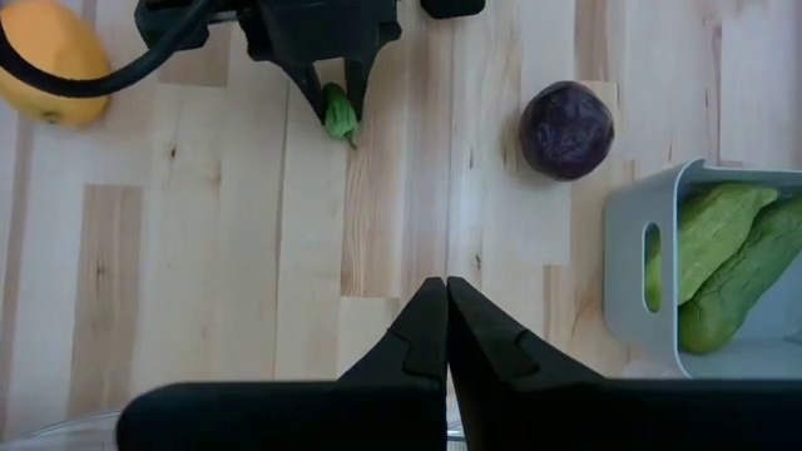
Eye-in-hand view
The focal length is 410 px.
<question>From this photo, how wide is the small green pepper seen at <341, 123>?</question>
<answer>~21 mm</answer>
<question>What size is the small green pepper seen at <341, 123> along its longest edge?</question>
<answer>~36 mm</answer>
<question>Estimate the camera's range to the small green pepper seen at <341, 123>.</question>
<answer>~281 mm</answer>
